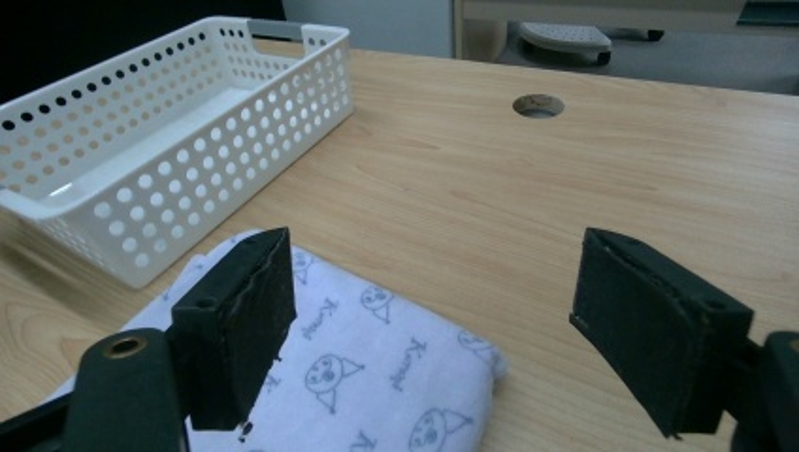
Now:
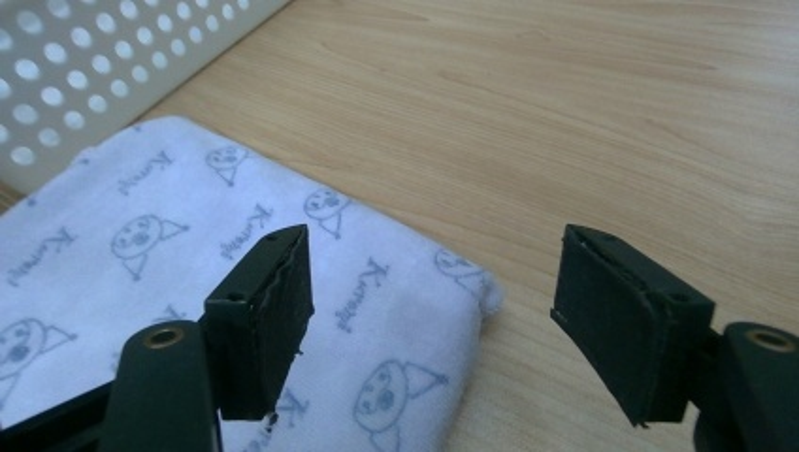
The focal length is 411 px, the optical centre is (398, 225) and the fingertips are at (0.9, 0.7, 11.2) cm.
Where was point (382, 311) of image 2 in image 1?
[424, 375]
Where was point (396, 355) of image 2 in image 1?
[436, 405]
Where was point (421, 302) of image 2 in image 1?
[451, 368]
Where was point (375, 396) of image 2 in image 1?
[424, 434]
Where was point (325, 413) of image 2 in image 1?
[388, 447]
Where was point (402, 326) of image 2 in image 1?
[439, 385]
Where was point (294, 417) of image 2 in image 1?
[367, 451]
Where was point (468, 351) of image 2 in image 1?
[485, 401]
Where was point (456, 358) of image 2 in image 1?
[478, 406]
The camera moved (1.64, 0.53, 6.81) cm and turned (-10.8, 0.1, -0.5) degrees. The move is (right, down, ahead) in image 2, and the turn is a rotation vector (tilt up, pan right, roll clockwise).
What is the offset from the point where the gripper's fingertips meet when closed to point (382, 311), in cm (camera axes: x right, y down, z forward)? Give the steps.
Same point in image 1: (424, 375)
Lens distortion: small
Without the rotation = (424, 375) rotated by (10.8, -0.1, 0.5) degrees = (421, 292)
Shift in x = 421 − 382 = 39 px
Pixels from centre = 421 − 398 = 23 px
Depth = (focal length × move right − pixels from centre × move ahead) ÷ shift = (411 × 1.64 − 23 × 6.81) ÷ 39 = (674.04 − 156.63) ÷ 39 = 517.41 ÷ 39 = 13.3 cm
Right of the camera = (x − centre x) × depth ÷ focal length = (382 − 398) × 13.3 ÷ 411 = -0.5 cm
Down from the camera = (y − centre y) × depth ÷ focal length = (311 − 225) × 13.3 ÷ 411 = 2.8 cm
From the fingertips = (right, down, depth) − fingertips = (-0.5, 2.8, 13.3) − (0.9, 0.7, 11.2) = (-1.4, 2.1, 2.1) cm
Is that point where the fingertips would close? no
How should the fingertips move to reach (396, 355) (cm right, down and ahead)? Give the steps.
Same point in image 1: (436, 405)
Lens distortion: small
Without the rotation = (436, 405) rotated by (10.8, -0.1, 0.5) degrees = (432, 319)
Shift in x = 432 − 396 = 36 px
Pixels from centre = 432 − 398 = 34 px
Depth = (focal length × move right − pixels from centre × move ahead) ÷ shift = (411 × 1.64 − 34 × 6.81) ÷ 36 = (674.04 − 231.54) ÷ 36 = 442.5 ÷ 36 = 12.3 cm
Right of the camera = (x − centre x) × depth ÷ focal length = (396 − 398) × 12.3 ÷ 411 = -0.1 cm
Down from the camera = (y − centre y) × depth ÷ focal length = (355 − 225) × 12.3 ÷ 411 = 3.9 cm
From the fingertips = (right, down, depth) − fingertips = (-0.1, 3.9, 12.3) − (0.9, 0.7, 11.2) = (-1.0, 3.2, 1.1) cm
Is that point where the fingertips would close? no
